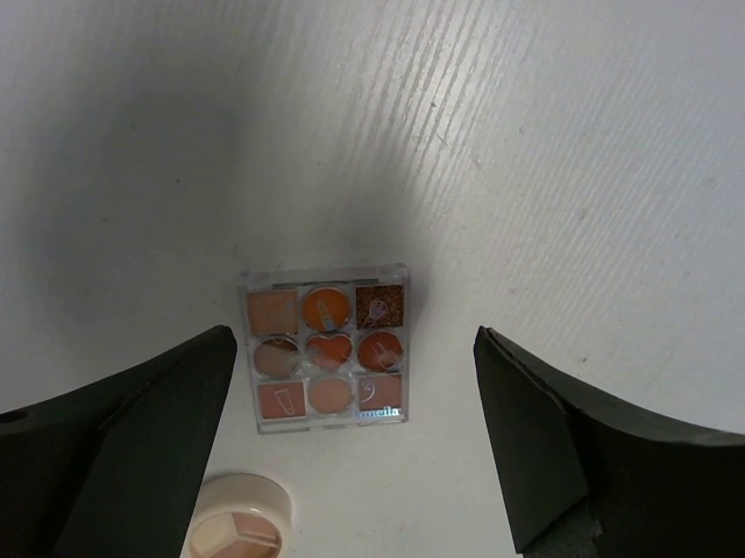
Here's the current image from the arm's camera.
How far is the round compact at pixel (x=239, y=524) located from the square palette at pixel (x=327, y=350)?
Answer: 9 cm.
Give the depth of the square palette relative to the camera.
Answer: 19 cm.
Measure the width of the square palette from the image.
Answer: 7 cm.
